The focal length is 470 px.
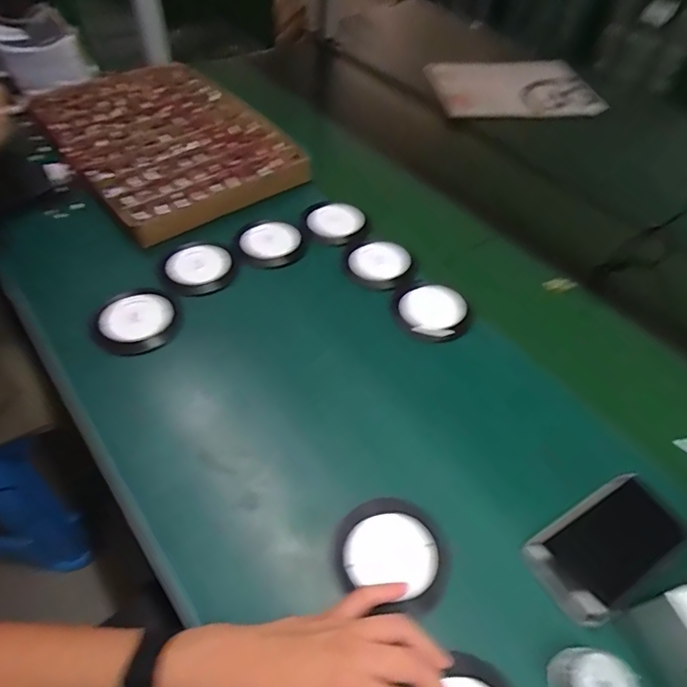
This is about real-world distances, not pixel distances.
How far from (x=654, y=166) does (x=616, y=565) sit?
86.41 inches

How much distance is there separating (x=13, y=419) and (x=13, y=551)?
45.9cm

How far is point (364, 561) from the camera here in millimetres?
403

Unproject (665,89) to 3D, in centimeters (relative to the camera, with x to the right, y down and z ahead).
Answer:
(127.2, -100.4, 186.5)

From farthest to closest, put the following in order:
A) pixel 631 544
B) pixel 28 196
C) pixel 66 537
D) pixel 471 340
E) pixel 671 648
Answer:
pixel 66 537, pixel 28 196, pixel 471 340, pixel 631 544, pixel 671 648

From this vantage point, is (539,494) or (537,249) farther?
(537,249)

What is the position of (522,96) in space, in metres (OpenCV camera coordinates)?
(0.396, -0.545, 1.040)

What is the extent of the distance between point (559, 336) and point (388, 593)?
0.385m

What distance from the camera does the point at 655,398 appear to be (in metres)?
0.586

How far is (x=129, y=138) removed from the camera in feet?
2.395

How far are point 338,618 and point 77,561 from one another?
37.55 inches

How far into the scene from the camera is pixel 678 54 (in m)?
1.790

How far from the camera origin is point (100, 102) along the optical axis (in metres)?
0.803

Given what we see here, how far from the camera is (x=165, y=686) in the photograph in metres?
0.313

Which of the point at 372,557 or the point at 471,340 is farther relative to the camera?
the point at 471,340

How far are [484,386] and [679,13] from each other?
1.988 m

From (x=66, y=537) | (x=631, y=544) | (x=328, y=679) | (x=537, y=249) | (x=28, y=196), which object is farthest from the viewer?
(x=537, y=249)

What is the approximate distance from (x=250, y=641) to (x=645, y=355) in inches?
21.56

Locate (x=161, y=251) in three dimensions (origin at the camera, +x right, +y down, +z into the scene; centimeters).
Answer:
(-25.1, -12.6, 65.0)

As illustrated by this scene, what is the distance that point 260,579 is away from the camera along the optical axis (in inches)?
15.44

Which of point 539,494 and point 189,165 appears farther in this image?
point 189,165

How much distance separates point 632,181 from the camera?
208.6 centimetres

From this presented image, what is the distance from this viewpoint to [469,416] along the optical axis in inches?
24.23
